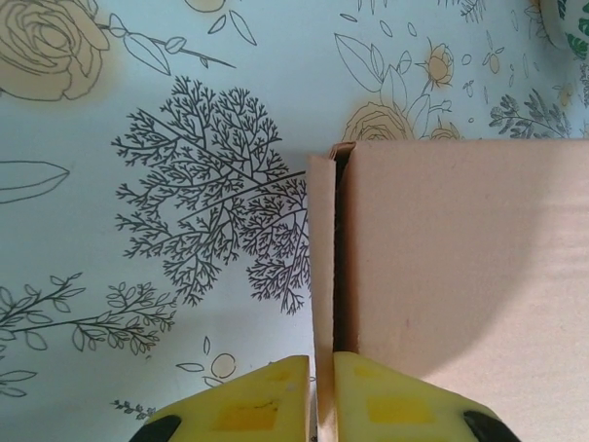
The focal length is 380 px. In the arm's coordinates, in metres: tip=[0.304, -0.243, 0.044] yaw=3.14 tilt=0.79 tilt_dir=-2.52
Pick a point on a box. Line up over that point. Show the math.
Box: pixel (468, 257)
Going straight down, the gripper lands at: (263, 346)
Offset right in the picture ≈ 0.041 m
Offset up in the picture ≈ 0.026 m
Picture right, in the arm's axes = (cos(yaw), sin(yaw)) = (cos(3.14), sin(3.14)) = (-1.000, 0.002)
Picture up, in the arm's axes = (-sin(yaw), cos(yaw)) = (-0.002, -1.000)
Move = offset right * picture right + offset up * picture up = 0.041 * (-1.000, 0.002) + 0.026 * (-0.002, -1.000) = (-0.041, -0.026) m
Target = tip + move = (0.304, -0.243) + (-0.041, -0.026) = (0.263, -0.269) m
Length of the move = sqrt((-0.041)^2 + (-0.026)^2) = 0.049 m
Lined up already (within 0.02 m)? 0.049 >= 0.02, so no
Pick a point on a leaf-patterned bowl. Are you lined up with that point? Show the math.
Leaf-patterned bowl: pixel (585, 26)
Going straight down, the gripper lands at: (263, 346)
Offset right in the picture ≈ 0.172 m
Offset up in the picture ≈ 0.135 m
Picture right, in the arm's axes = (cos(yaw), sin(yaw)) = (cos(3.14), sin(3.14)) = (-1.000, 0.002)
Picture up, in the arm's axes = (-sin(yaw), cos(yaw)) = (-0.002, -1.000)
Move = offset right * picture right + offset up * picture up = 0.172 * (-1.000, 0.002) + 0.135 * (-0.002, -1.000) = (-0.172, -0.135) m
Target = tip + move = (0.304, -0.243) + (-0.172, -0.135) = (0.132, -0.378) m
Length of the move = sqrt((-0.172)^2 + (-0.135)^2) = 0.219 m
Lined up (within 0.02 m)? 0.219 >= 0.02, so no
